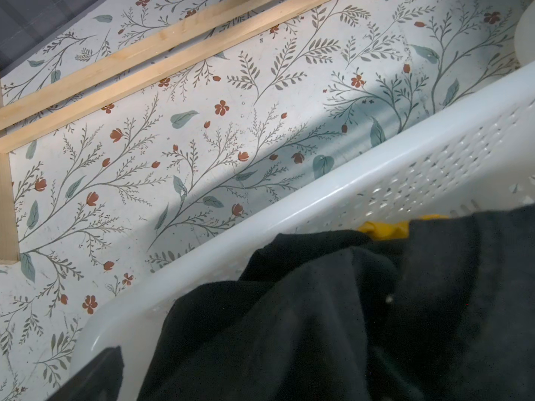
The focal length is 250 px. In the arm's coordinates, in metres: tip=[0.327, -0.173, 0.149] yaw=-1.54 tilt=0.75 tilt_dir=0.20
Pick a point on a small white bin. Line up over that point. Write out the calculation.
Small white bin: pixel (510, 149)
Going straight down, the gripper lands at: (266, 320)
Error right in the picture ≈ 0.174 m
Error up in the picture ≈ 0.110 m
Picture right, in the arm's axes = (cos(yaw), sin(yaw)) = (cos(-1.54), sin(-1.54)) = (0.031, -1.000)
Picture up, in the arm's axes = (-sin(yaw), cos(yaw)) = (1.000, 0.031)
Move = error right × picture right + error up × picture up = 0.174 × (0.031, -1.000) + 0.110 × (1.000, 0.031) = (0.115, -0.171) m
New position = tip + move = (0.327, -0.173) + (0.115, -0.171) = (0.442, -0.344) m
Length of the move = √(0.115² + (-0.171)²) = 0.206 m
Already lined up (within 0.02 m)? 0.206 ≥ 0.02, so no
